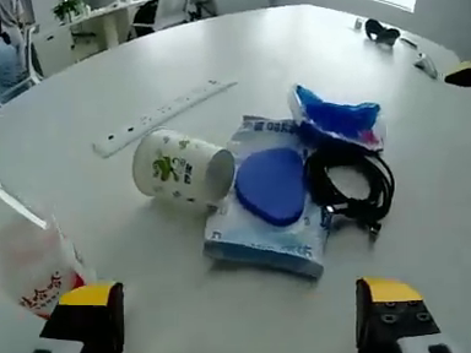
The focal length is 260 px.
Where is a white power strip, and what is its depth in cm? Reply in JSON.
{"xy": [117, 137], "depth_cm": 36.3}
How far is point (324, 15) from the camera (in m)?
1.208
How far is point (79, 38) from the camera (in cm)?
413.3
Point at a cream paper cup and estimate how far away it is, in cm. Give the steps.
Location: (177, 167)
Opposite edges: (177, 200), (189, 137)
Apparent size = √((189 − 177)² + (200 − 137)²) = 64 px
True size ≈ 5.8 cm
Depth = focal length × true size / apparent size = 260 × 5.8 / 64 = 23.6 cm
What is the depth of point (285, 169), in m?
0.287
